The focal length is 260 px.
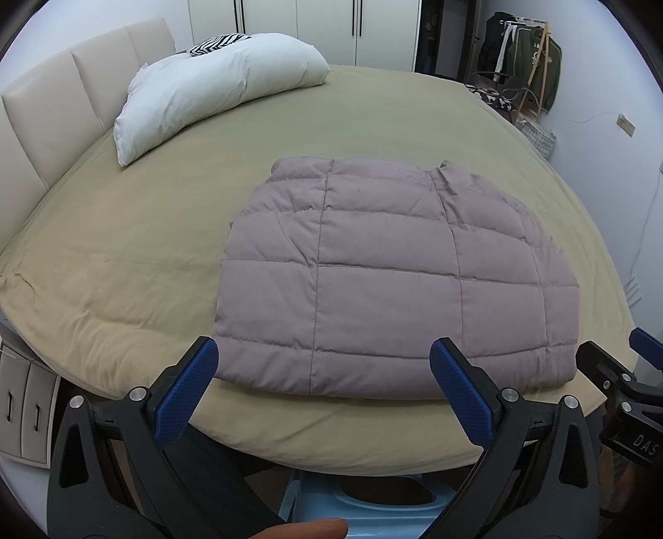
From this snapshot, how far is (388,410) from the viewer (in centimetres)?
20.5

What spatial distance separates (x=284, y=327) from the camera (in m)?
0.20

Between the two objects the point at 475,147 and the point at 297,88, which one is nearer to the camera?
the point at 475,147

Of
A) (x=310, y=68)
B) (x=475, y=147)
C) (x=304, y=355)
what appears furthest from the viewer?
(x=310, y=68)

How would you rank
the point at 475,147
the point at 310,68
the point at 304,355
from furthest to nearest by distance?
the point at 310,68 > the point at 475,147 > the point at 304,355

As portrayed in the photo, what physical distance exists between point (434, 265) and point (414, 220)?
51 millimetres

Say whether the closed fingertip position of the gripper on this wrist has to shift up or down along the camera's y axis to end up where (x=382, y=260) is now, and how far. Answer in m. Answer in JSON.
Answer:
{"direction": "up", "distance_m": 0.042}

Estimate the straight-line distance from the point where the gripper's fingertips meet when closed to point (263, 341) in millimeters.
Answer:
85

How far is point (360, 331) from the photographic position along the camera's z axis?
19.5 cm

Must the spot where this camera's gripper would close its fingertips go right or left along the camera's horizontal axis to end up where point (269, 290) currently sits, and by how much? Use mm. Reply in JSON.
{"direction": "left", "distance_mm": 49}

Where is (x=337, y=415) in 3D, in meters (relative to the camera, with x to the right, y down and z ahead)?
(0.009, 0.131, 0.202)

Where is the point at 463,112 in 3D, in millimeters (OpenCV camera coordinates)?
(430, -497, 621)

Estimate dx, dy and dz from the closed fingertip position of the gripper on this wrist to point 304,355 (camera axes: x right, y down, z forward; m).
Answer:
(-0.018, 0.031, 0.056)

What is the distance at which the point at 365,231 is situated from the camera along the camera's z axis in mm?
239

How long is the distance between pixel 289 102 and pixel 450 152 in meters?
0.44

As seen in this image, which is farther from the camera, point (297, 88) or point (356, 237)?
point (297, 88)

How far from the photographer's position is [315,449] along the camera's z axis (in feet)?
0.61

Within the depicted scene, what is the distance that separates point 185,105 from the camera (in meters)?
0.48

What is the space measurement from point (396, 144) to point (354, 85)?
0.47 meters

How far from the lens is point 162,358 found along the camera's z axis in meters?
0.20

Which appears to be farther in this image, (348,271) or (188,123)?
(188,123)

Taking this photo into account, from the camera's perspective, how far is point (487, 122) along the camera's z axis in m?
0.60

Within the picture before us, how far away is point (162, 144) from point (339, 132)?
1.410 ft

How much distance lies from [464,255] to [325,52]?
203.6cm

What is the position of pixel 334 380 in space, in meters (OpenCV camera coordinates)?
(0.005, 0.084, 0.180)

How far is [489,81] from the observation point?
1502 millimetres

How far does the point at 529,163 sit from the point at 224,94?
2.667ft
